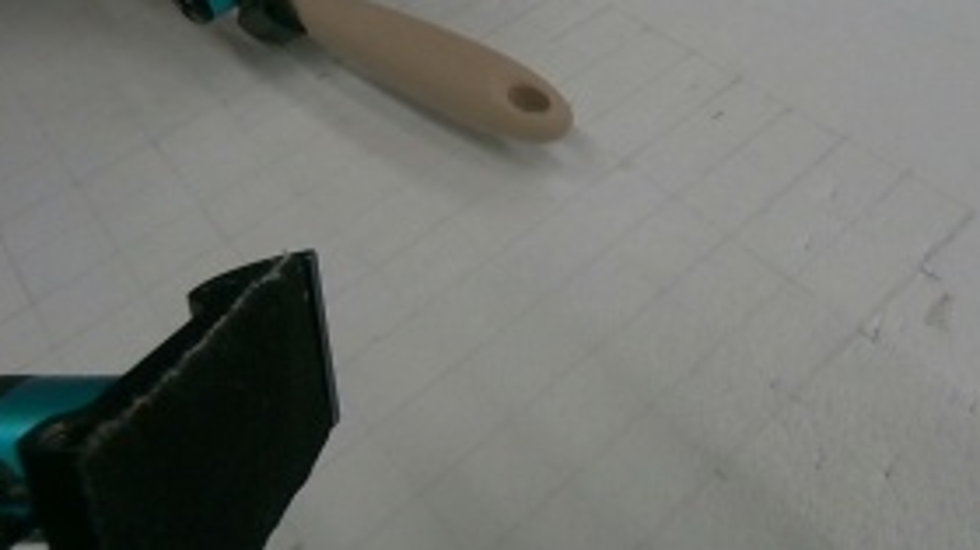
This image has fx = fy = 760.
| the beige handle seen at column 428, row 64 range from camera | 21.3 cm. |
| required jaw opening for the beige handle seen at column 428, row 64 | 2.1 cm. |
